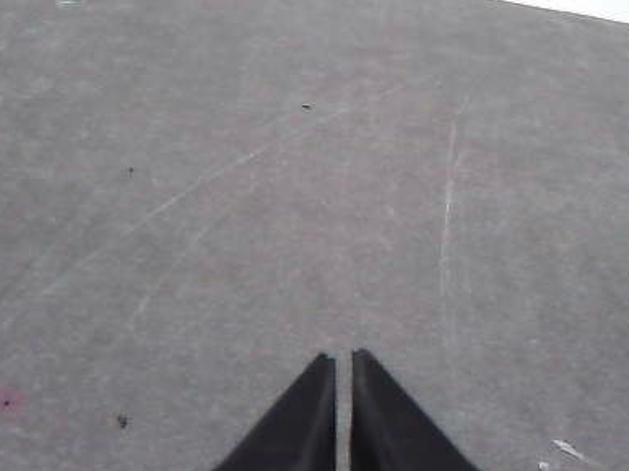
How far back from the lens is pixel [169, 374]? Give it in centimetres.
Roughly 26 centimetres.
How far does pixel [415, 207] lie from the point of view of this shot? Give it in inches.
Approximately 15 inches.
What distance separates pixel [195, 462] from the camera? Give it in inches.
Depth: 9 inches.
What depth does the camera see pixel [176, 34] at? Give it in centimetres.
The camera is 50 centimetres from pixel [176, 34].
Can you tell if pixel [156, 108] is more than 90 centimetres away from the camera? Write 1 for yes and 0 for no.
0
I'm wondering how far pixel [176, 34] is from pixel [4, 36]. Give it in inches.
roughly 4 inches
